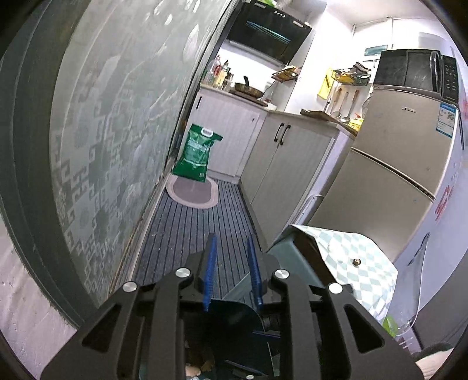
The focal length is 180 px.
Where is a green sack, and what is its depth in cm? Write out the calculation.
Location: (192, 165)
Opposite edges: (187, 178), (207, 129)
Size in pixels = sqrt((207 - 187)**2 + (178 - 129)**2) = 53 px
Actual size ~ 41.5 cm
Depth = focal length * actual size / size in pixels = 180 * 41.5 / 53 = 140.9 cm
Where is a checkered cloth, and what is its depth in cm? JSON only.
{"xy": [373, 280], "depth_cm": 23.7}
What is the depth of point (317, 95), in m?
1.298
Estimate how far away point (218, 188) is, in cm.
143.6
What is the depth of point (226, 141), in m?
1.430
